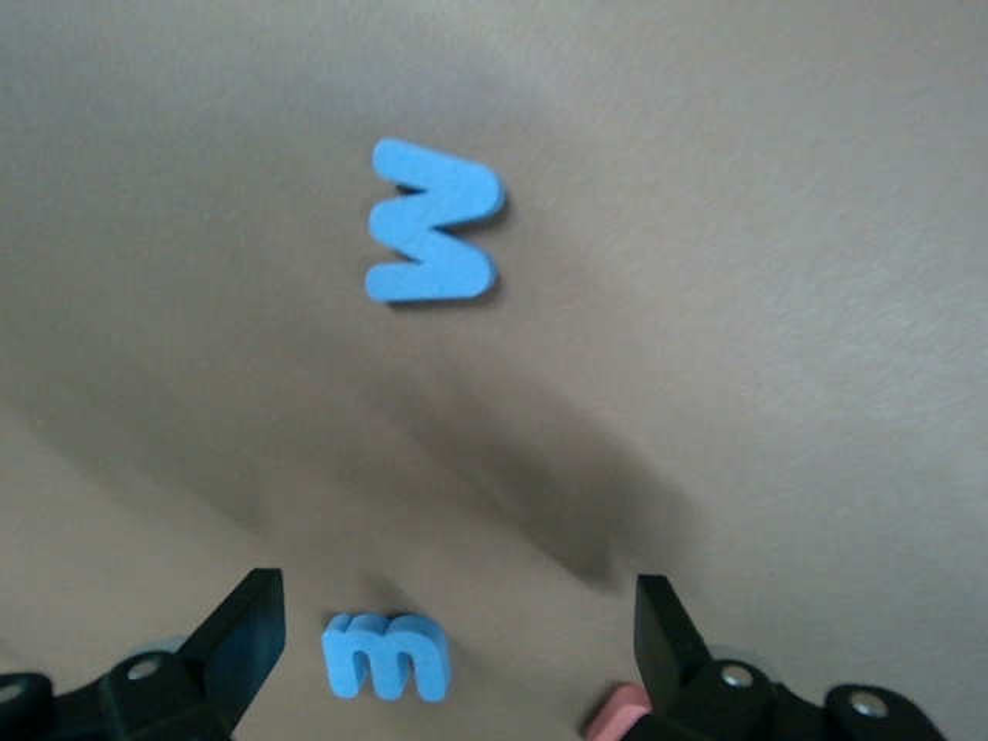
### Does pointing the jaws straight at the blue foam letter @ (460,192) require an upward or a downward shift in the gripper camera image?
(1) down
(2) up
(2)

### From this vantage point, how far off is the blue foam letter @ (460,192)?
(1) 14 cm
(2) 33 cm
(3) 22 cm
(4) 51 cm
(1)

